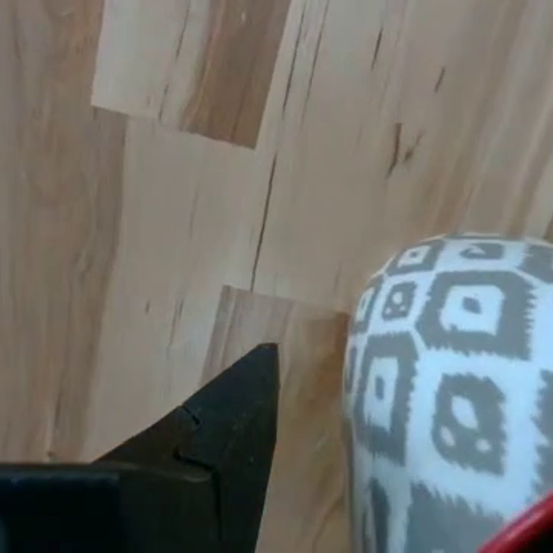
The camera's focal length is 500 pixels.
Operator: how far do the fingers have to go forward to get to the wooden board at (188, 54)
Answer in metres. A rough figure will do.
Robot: The wooden board at (188, 54) is 0.04 metres ahead.
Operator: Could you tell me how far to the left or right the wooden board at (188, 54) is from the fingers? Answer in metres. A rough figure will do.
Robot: That's 0.04 metres to the left.
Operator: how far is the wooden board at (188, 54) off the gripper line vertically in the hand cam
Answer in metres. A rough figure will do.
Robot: I'd say 0.07 metres up.
